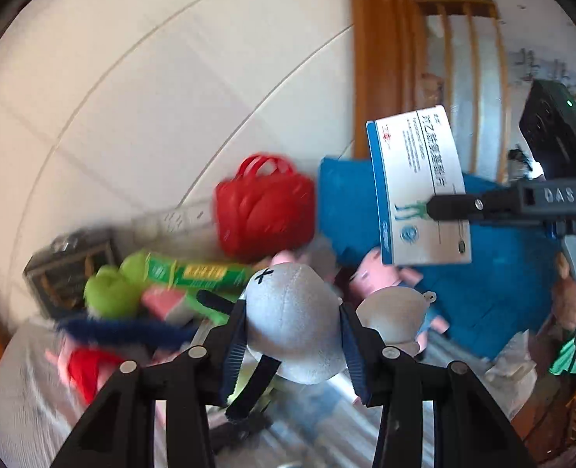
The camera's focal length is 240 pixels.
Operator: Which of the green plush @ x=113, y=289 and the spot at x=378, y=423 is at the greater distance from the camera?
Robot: The green plush @ x=113, y=289
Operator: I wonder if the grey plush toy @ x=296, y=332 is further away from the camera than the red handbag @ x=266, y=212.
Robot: No
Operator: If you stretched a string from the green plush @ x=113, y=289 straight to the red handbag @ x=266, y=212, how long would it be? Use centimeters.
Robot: 42.4 centimeters
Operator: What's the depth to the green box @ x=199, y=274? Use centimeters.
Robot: 41.0 centimeters
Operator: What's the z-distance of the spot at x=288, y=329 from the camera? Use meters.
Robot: 0.097 meters
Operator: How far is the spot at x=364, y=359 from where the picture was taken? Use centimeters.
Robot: 7.5 centimeters
